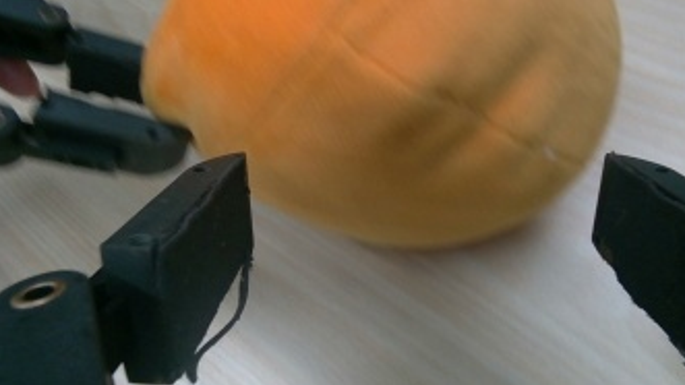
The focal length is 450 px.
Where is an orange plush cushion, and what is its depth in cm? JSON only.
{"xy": [383, 48], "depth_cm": 10.6}
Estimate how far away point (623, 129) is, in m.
0.198
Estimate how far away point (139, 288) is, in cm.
6.2
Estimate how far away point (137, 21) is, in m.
0.278
